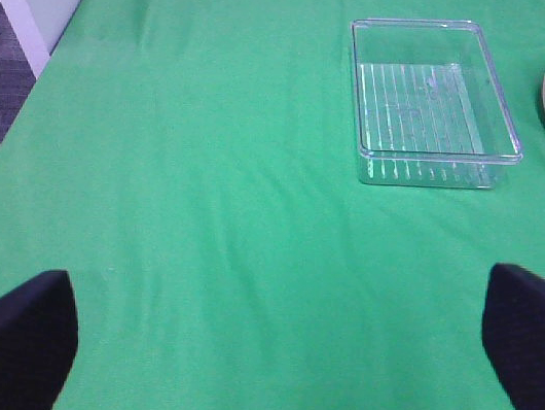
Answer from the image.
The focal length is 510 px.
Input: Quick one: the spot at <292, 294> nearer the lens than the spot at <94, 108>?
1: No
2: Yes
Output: 2
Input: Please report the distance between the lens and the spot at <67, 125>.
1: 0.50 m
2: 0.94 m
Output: 1
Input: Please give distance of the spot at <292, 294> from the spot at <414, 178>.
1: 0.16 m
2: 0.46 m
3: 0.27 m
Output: 1
